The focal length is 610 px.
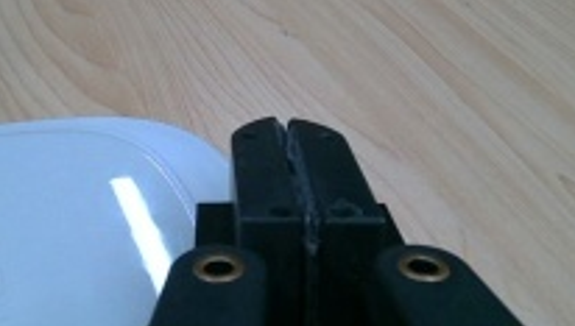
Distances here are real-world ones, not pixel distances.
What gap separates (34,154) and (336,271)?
10.3 cm

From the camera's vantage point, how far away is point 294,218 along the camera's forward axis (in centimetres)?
8.2

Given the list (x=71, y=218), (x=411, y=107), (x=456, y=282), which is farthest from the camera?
(x=411, y=107)

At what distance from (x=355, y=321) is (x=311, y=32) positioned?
0.918 feet

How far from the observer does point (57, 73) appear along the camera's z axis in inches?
11.92

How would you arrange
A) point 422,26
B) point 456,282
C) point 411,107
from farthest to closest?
1. point 422,26
2. point 411,107
3. point 456,282

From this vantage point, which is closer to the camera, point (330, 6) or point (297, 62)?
point (297, 62)

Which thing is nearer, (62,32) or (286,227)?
(286,227)

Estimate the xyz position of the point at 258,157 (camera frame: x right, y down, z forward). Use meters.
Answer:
(-0.005, -0.001, 0.100)

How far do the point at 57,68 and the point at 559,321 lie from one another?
0.26m

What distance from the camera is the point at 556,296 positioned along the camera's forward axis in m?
0.25

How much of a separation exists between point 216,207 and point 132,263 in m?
0.04

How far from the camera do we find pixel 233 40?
1.097 feet

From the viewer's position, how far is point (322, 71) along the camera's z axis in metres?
0.32

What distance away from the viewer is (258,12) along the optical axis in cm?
35.4

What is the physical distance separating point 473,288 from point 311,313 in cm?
2.2

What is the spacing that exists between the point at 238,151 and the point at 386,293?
0.04 meters

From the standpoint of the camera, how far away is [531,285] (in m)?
0.25

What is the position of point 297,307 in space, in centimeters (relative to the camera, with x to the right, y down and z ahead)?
(0.1, 1.9, 8.3)

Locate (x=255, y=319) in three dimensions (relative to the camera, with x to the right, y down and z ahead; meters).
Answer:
(-0.004, 0.016, 0.064)

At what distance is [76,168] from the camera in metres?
0.15

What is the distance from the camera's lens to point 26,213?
0.448ft

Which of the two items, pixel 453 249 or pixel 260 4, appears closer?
pixel 453 249
